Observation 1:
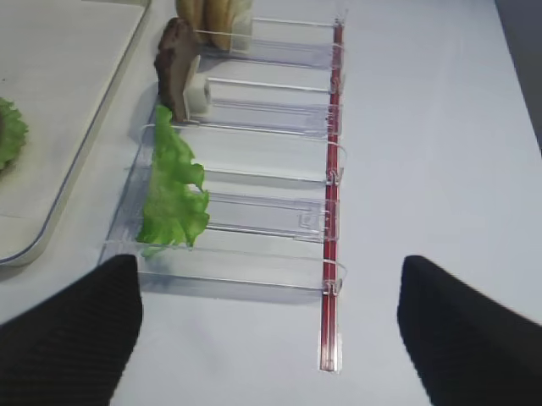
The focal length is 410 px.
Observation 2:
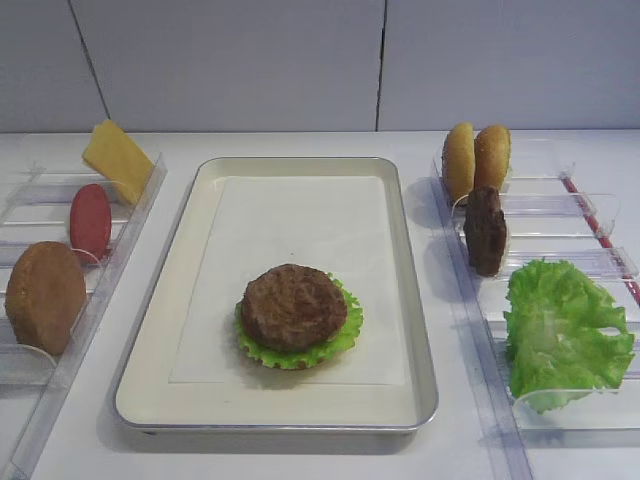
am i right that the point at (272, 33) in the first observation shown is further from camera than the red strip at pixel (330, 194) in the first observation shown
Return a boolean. true
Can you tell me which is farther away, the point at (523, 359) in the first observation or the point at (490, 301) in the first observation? From the camera's viewpoint, the farther of the point at (523, 359) in the first observation and the point at (490, 301) in the first observation is the point at (490, 301) in the first observation.
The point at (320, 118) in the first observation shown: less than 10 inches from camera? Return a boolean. false
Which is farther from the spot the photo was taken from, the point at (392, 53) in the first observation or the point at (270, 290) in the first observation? In terms of distance to the camera, between the point at (392, 53) in the first observation and the point at (270, 290) in the first observation the larger belongs to the point at (392, 53) in the first observation.
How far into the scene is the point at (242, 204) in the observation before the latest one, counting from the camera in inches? The point at (242, 204) in the observation before the latest one has a depth from the camera of 14.4 inches.
